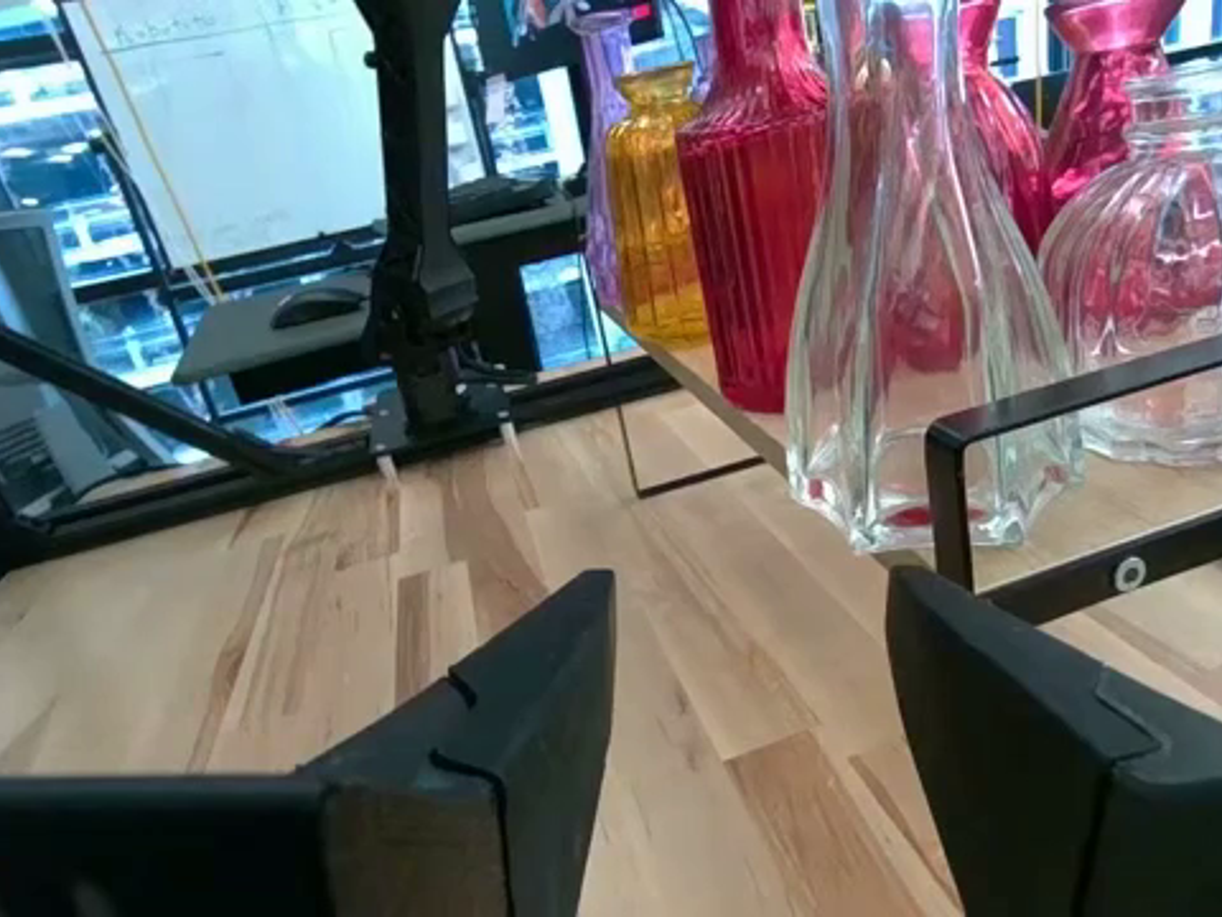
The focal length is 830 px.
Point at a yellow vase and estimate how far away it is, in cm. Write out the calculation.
Pixel: (665, 309)
Opposite edges: (648, 71), (661, 341)
Span in the image = sqrt((661 - 648)^2 + (341 - 71)^2) = 270 px
Actual span: about 11.1 cm
Depth = focal length * actual span / span in the image = 830 * 11.1 / 270 = 34.1 cm
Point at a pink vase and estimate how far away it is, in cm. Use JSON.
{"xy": [1083, 138], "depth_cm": 25.8}
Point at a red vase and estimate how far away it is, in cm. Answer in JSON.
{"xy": [754, 136], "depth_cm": 23.4}
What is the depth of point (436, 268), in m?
0.67
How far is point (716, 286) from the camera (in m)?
0.27
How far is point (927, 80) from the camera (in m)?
0.16
